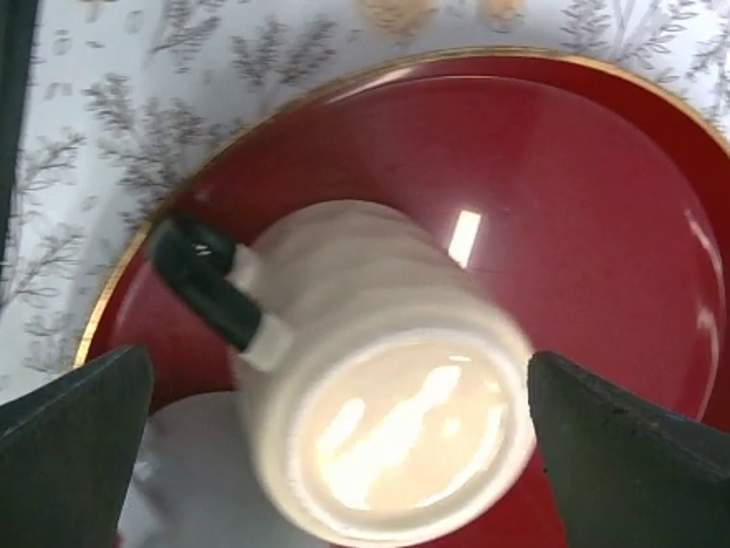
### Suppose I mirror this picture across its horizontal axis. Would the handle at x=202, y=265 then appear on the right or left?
left

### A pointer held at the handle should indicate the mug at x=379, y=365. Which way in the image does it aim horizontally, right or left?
right

